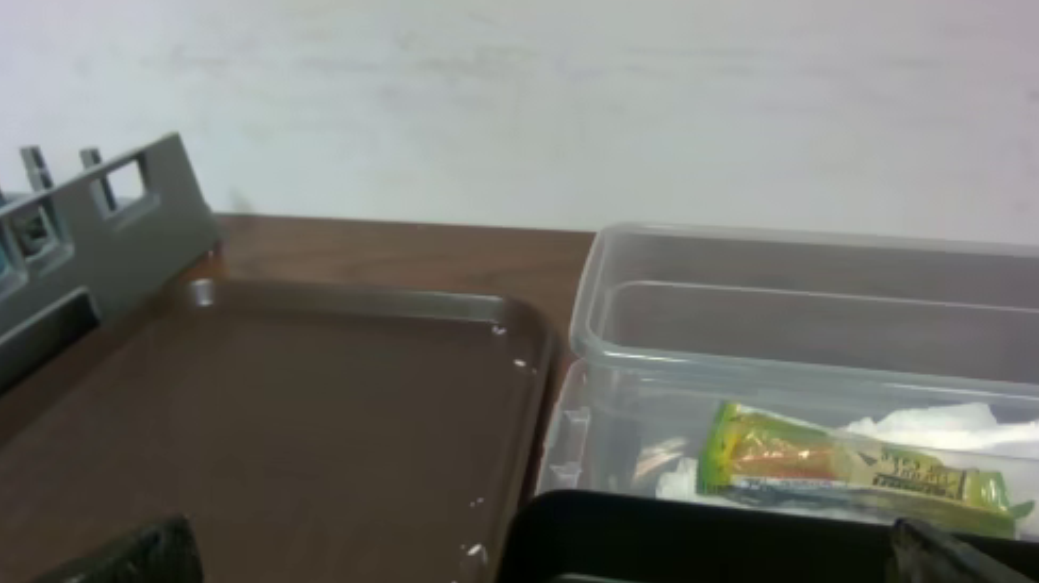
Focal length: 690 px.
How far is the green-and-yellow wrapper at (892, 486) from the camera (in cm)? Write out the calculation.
Real size ~ 13.8 cm
Edge pixels: (707, 445), (1022, 516)
Apparent size = sqrt((1022 - 707)**2 + (516 - 445)**2) = 323 px
Distance from the camera = focal length * real size / apparent size = 690 * 13.8 / 323 = 29.5 cm
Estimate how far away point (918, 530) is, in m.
0.089
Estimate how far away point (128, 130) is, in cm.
63.3
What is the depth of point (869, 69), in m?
0.516
